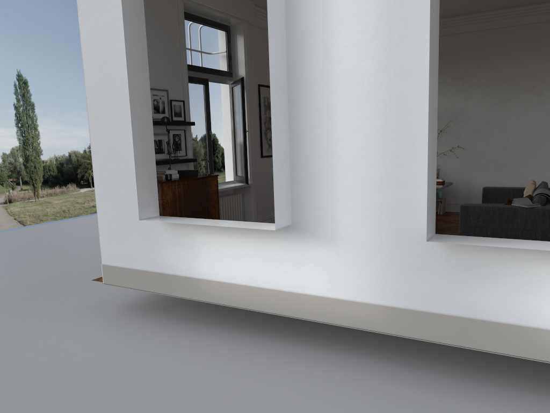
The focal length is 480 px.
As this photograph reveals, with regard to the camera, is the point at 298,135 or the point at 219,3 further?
the point at 219,3

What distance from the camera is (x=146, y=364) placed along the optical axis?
4.51 m

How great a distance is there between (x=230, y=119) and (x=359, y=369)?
555 cm

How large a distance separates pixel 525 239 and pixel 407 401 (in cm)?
376

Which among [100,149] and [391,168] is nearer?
[391,168]

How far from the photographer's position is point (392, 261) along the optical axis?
394 centimetres

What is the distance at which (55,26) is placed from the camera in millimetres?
8742

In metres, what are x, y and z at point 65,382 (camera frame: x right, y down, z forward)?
(-1.86, 1.46, 4.21)

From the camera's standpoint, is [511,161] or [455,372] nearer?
[455,372]

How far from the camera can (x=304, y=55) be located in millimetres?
4048

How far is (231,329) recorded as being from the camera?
526 cm

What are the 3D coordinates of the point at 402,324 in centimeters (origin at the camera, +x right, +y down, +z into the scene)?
(107, 90, 398)

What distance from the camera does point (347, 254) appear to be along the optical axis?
413 centimetres

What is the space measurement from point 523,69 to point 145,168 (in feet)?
25.6

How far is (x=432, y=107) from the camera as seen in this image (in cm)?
343

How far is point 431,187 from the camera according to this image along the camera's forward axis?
3533 mm

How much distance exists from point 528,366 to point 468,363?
0.51m

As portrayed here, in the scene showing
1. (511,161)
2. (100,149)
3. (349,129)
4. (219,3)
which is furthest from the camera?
(511,161)

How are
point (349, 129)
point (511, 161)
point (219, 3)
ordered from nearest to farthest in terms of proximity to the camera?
point (349, 129), point (219, 3), point (511, 161)

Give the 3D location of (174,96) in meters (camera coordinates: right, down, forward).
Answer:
(-1.43, -1.70, 6.75)

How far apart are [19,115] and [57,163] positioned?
3.52 ft

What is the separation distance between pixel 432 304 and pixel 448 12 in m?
7.50

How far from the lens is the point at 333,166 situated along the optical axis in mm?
4071
